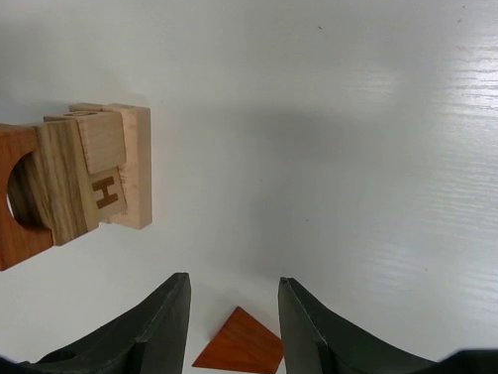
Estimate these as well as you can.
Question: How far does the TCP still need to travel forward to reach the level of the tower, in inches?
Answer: I'd say 2.5 in.

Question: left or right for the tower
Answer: Easy: left.

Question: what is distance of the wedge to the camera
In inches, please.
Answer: It's about 9.2 in away.

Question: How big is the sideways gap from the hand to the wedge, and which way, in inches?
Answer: I'd say 0.2 in to the right.

